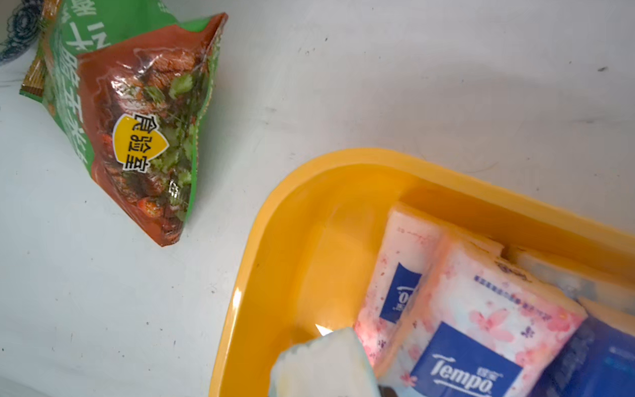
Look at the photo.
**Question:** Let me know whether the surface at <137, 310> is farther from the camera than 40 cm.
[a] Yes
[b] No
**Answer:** b

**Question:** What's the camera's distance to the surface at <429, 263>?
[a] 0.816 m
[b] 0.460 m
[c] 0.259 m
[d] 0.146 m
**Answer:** d

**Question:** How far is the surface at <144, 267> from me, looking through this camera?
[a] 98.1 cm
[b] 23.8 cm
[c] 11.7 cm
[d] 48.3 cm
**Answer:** b

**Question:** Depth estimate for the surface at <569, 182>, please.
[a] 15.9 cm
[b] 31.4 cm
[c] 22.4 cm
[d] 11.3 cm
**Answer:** a

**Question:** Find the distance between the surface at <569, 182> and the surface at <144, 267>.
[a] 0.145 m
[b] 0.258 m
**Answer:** b

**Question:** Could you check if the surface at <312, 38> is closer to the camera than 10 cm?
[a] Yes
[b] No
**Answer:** b

